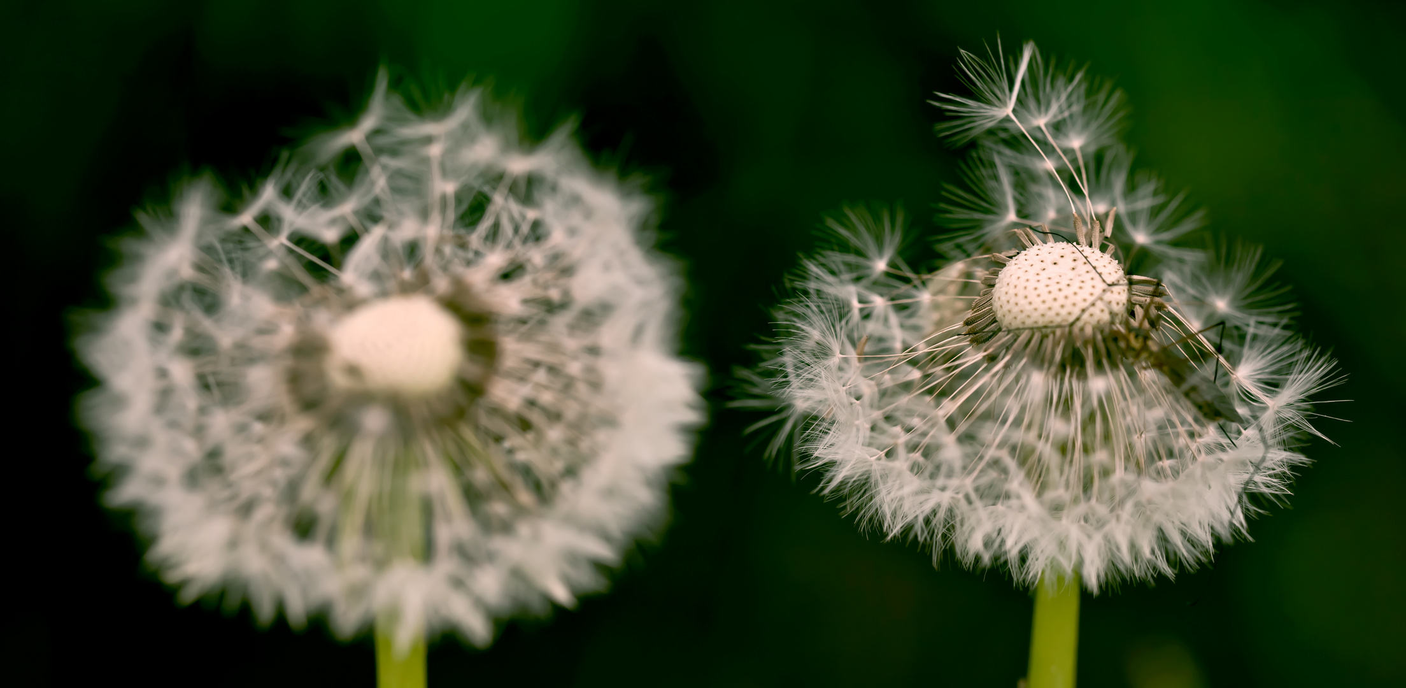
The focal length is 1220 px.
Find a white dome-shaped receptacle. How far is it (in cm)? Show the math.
Position in the image: (1060, 288)
Edge pixels: (991, 293), (1126, 286)
Size in pixels = sqrt((1126 - 991)**2 + (293 - 286)**2) = 135 px
Real size ~ 1.0 cm
Distance from the camera = focal length * real size / size in pixels = 1220 * 1.0 / 135 = 9.0 cm
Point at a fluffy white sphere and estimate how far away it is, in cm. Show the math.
Position in the image: (395, 380)
Edge pixels: (92, 427), (674, 334)
Size in pixels = sqrt((674 - 92)**2 + (427 - 334)**2) = 589 px
Real size ~ 4.5 cm
Distance from the camera = focal length * real size / size in pixels = 1220 * 4.5 / 589 = 9.3 cm
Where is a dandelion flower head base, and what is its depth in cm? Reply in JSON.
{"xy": [395, 346], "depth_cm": 8.7}
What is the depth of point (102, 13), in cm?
10.9
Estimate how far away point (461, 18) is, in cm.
11.3
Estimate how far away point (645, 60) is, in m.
0.120
